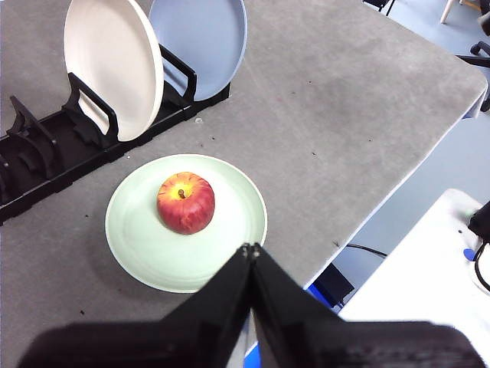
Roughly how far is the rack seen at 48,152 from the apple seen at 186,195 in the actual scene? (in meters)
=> roughly 0.211 meters
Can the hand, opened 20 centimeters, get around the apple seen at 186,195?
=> yes
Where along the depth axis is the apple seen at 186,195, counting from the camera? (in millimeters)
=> roughly 417 millimeters
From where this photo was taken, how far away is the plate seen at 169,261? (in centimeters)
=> roughly 43.1 centimeters
